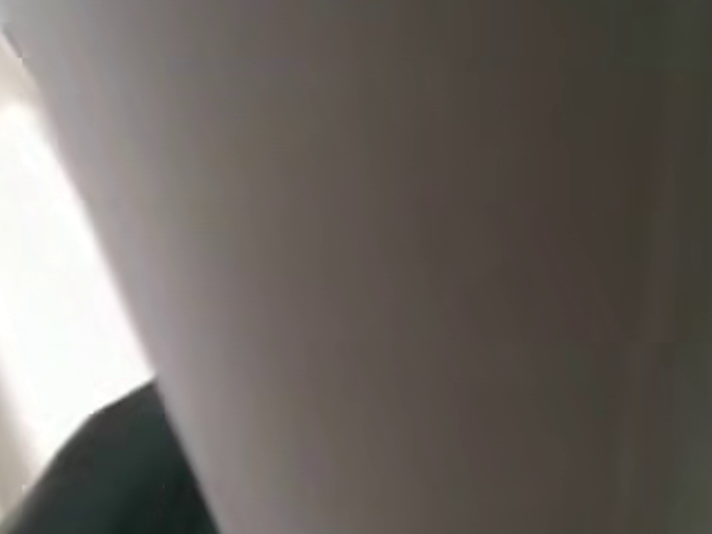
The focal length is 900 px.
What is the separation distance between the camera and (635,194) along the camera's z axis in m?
0.046

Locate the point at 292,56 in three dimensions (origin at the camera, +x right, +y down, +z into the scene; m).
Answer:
(-0.003, -0.011, 0.047)

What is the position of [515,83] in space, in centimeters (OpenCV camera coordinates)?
(0.8, -0.9, 4.5)

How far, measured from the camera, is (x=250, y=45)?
0.048 meters

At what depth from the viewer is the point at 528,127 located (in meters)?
0.046

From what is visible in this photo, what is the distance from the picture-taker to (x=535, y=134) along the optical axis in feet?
0.150

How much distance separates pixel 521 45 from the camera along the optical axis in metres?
0.044

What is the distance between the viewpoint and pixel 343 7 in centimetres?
4.5

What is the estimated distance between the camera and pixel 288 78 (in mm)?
48

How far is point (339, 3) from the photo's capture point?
4.5cm

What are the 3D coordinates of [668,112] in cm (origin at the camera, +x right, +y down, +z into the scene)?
(1.6, -0.8, 4.4)

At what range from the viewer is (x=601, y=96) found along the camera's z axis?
44 mm
